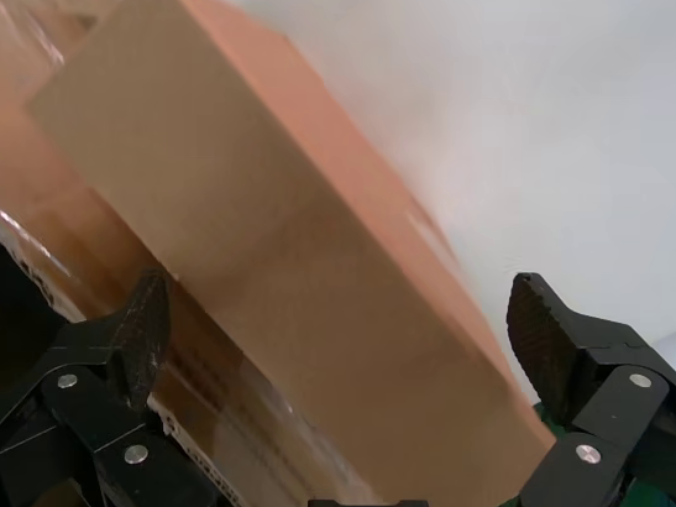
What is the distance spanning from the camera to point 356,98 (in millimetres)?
340

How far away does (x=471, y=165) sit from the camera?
35.7cm

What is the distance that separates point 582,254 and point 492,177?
0.085m

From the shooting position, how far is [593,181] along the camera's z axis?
0.362 metres

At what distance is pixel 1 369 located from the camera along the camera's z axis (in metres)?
0.471

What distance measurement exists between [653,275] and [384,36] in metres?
0.246

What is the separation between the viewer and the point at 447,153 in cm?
35.4

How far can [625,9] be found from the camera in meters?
0.325

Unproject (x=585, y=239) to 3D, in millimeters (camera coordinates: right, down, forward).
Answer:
(166, -9, 376)

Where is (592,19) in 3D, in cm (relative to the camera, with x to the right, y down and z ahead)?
(14.8, -13.7, 32.7)

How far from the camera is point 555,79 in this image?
0.338 m

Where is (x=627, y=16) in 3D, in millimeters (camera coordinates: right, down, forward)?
(168, -138, 327)

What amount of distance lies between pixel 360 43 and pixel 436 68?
0.049 meters

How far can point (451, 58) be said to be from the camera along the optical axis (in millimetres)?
333

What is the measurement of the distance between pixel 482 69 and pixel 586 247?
142mm

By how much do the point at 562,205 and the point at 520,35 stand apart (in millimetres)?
113

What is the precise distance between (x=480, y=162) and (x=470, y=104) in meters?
0.038

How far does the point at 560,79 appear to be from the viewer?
33.8cm
